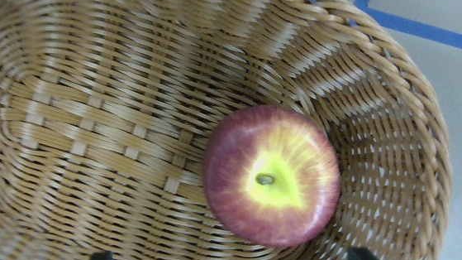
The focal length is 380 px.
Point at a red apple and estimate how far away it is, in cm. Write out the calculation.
Position in the image: (272, 168)
Edge pixels: (271, 105), (271, 246)
Apparent span = 246 - 105 = 141 px
Real span ~ 7.7 cm
Distance = focal length * real span / apparent span = 380 * 7.7 / 141 = 20.8 cm
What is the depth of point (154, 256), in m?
0.26
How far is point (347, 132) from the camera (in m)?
0.25
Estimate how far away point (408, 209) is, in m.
0.21
